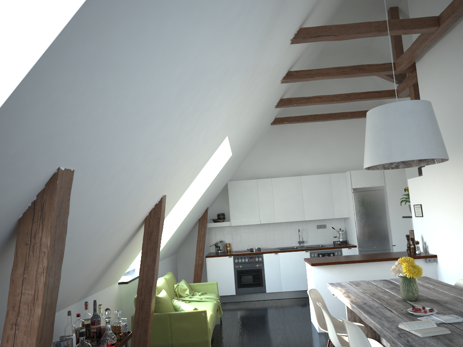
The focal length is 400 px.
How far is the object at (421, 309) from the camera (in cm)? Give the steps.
Edge pixels: (411, 308), (435, 311)
True size ≈ 18.0 cm
Size in pixels = √((435 − 411)² + (311 − 308)²) = 24 px
Depth = focal length × true size / size in pixels = 400 × 18.0 / 24 = 300.0 cm
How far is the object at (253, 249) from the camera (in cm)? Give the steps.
Edge pixels: (247, 250), (261, 249)
True size ≈ 28.9 cm
Size in pixels = √((261 − 247)² + (250 − 249)²) = 14 px
Depth = focal length × true size / size in pixels = 400 × 28.9 / 14 = 825.7 cm
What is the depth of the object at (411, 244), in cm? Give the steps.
Edge pixels: (408, 234), (410, 256)
True size ≈ 31.7 cm
Size in pixels = √((410 − 408)² + (256 − 234)²) = 22 px
Depth = focal length × true size / size in pixels = 400 × 31.7 / 22 = 576.4 cm
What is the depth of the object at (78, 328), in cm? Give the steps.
Edge pixels: (78, 313), (76, 344)
True size ≈ 23.4 cm
Size in pixels = √((78 − 76)² + (344 − 313)²) = 31 px
Depth = focal length × true size / size in pixels = 400 × 23.4 / 31 = 301.9 cm
